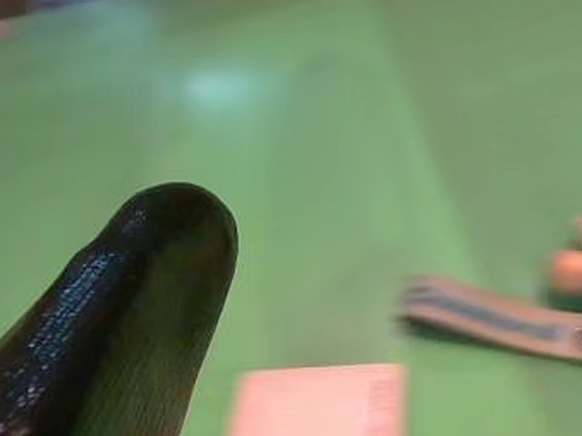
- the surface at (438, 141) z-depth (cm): 30.5
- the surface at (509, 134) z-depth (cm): 29.5
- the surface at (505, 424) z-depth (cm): 20.7
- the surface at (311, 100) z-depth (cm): 35.7
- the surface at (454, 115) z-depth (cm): 31.5
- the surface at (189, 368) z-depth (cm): 9.3
